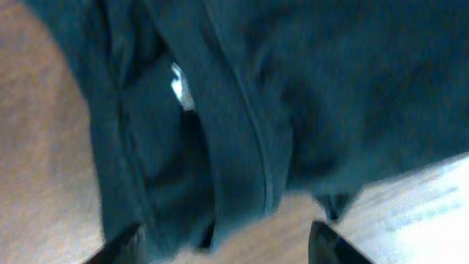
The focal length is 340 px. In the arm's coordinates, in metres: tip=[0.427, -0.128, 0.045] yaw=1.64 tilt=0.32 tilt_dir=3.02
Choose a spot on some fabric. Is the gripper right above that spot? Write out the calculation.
Fabric: pixel (361, 46)
Where the gripper would land: (222, 191)
Error right in the picture: about 0.058 m
Error up in the picture: about 0.058 m
Picture right, in the arm's axes = (cos(yaw), sin(yaw)) = (cos(1.64), sin(1.64)) = (-0.069, 0.998)
Picture up, in the arm's axes = (-sin(yaw), cos(yaw)) = (-0.998, -0.069)
Move = error right * picture right + error up * picture up = 0.058 * (-0.069, 0.998) + 0.058 * (-0.998, -0.069) = (-0.062, 0.054) m
New position = tip + move = (0.427, -0.128) + (-0.062, 0.054) = (0.365, -0.074) m
Distance to move = sqrt((-0.062)^2 + 0.054^2) = 0.082 m
Lined up (within 0.02 m)? 0.082 >= 0.02, so no
